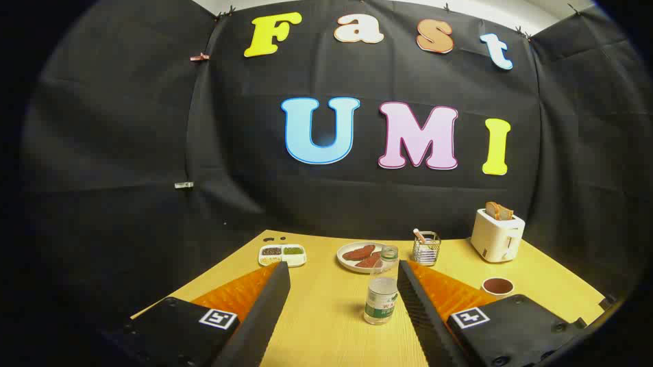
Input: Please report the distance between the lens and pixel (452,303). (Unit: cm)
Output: 8.0 centimetres.
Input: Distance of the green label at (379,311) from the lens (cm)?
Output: 34.7 centimetres.
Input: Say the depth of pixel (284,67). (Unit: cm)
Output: 82.6 centimetres.
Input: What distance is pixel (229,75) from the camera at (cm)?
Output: 85.0 centimetres.
